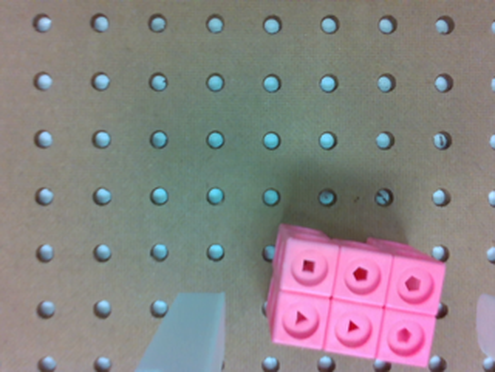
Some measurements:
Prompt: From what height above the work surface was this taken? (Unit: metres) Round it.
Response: Around 0.21 m

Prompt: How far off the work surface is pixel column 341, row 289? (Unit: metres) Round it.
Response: Around 0.04 m

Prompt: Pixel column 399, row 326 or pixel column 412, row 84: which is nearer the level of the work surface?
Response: Pixel column 412, row 84

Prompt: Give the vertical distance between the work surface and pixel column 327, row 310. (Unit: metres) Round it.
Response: Around 0.04 m

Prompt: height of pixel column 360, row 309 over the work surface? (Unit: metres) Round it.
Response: Around 0.04 m

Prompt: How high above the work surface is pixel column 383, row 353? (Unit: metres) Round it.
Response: Around 0.04 m

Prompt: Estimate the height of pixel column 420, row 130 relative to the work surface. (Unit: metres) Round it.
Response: Around 0.00 m

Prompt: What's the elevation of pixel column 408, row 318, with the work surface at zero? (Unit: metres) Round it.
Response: Around 0.04 m

